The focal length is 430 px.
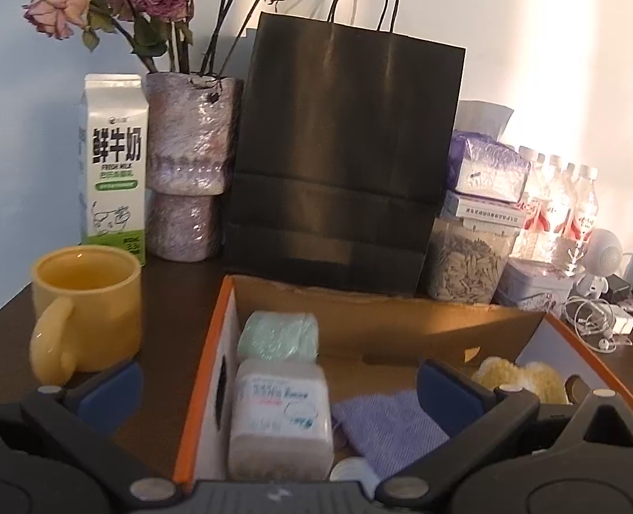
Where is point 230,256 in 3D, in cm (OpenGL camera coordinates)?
(-10.8, 0.1, -53.7)

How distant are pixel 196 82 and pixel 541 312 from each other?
1.472 ft

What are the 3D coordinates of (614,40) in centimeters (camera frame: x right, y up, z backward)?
(52.0, 36.4, -54.0)

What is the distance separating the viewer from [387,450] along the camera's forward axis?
265 mm

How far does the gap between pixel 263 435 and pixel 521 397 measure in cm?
17.8

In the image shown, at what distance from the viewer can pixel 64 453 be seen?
64 mm

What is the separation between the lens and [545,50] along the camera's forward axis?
55.2 centimetres

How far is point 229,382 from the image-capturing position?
305 millimetres

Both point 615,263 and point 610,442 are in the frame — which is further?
point 615,263

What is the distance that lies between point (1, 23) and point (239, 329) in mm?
648

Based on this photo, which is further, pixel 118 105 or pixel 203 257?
pixel 203 257

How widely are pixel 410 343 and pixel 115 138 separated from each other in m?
0.376

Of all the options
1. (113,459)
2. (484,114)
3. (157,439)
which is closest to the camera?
(113,459)

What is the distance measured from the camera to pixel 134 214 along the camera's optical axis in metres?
0.472

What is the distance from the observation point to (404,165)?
1.645ft

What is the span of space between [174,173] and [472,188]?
0.353 m

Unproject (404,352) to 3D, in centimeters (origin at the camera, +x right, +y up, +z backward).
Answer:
(8.5, -9.1, -40.2)

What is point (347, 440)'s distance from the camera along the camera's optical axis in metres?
0.285

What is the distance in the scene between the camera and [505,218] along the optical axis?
0.483 meters

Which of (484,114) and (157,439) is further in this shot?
(484,114)

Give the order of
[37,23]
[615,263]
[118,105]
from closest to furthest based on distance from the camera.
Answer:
[37,23] → [118,105] → [615,263]

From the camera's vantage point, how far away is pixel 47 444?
70mm

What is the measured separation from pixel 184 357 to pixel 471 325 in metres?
0.270
